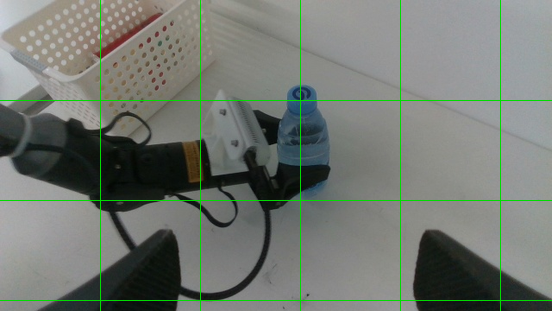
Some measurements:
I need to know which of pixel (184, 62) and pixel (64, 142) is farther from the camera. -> pixel (184, 62)
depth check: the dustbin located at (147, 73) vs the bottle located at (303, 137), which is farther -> the dustbin
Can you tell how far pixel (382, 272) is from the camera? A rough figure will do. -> 45 cm
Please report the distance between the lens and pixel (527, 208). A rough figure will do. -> 49 cm
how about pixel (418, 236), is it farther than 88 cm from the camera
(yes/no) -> no
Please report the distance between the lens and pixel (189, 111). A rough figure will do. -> 63 cm
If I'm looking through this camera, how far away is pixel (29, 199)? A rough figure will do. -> 54 cm
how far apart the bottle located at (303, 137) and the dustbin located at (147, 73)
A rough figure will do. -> 28 cm
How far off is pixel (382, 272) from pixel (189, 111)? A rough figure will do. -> 38 cm
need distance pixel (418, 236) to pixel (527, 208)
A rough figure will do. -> 15 cm
